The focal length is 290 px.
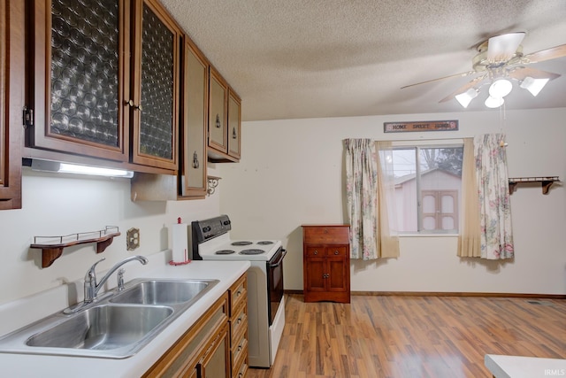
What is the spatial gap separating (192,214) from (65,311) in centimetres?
153

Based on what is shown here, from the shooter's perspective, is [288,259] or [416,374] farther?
[288,259]

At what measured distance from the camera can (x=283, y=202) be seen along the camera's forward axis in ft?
13.2

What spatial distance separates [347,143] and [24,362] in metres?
3.62

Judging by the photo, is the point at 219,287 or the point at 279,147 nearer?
the point at 219,287

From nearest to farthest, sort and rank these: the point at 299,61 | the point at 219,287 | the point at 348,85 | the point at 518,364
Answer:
1. the point at 518,364
2. the point at 219,287
3. the point at 299,61
4. the point at 348,85

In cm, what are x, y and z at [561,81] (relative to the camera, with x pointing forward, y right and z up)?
(272, 262, 102)

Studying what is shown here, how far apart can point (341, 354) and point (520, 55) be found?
103 inches

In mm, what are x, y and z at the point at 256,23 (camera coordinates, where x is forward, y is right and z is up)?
(1747, -163, 1000)

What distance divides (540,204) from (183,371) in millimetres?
4496

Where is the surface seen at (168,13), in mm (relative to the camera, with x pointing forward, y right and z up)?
(1616, -641, 980)

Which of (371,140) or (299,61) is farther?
(371,140)

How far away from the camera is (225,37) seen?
6.24 feet

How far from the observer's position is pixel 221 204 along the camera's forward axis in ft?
13.4

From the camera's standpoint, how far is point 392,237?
379 centimetres

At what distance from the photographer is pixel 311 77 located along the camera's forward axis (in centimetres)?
254

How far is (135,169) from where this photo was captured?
1310 millimetres

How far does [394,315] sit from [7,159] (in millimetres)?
3488

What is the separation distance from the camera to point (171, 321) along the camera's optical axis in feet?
3.64

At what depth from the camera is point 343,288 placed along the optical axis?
3568mm

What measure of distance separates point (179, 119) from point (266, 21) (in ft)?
2.57

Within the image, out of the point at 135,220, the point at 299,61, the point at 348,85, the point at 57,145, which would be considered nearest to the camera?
the point at 57,145

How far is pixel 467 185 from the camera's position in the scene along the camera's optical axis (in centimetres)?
372
